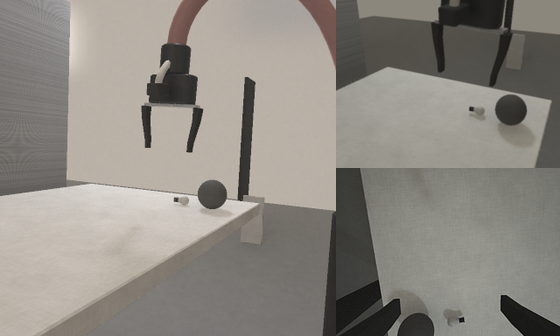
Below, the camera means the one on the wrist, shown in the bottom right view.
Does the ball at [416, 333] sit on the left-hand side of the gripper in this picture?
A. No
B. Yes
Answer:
B. Yes
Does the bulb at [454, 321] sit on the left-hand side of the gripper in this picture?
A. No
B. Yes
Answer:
A. No
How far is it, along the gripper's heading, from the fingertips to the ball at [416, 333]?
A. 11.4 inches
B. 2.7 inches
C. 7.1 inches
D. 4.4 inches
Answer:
B. 2.7 inches
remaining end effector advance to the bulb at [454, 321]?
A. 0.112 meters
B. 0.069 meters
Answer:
A. 0.112 meters
